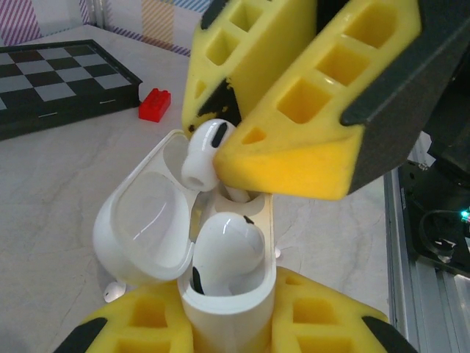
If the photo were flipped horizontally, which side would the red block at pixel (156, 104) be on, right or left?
right

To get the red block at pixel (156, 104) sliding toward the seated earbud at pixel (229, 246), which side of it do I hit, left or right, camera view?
left

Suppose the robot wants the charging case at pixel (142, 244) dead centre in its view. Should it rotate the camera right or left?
left

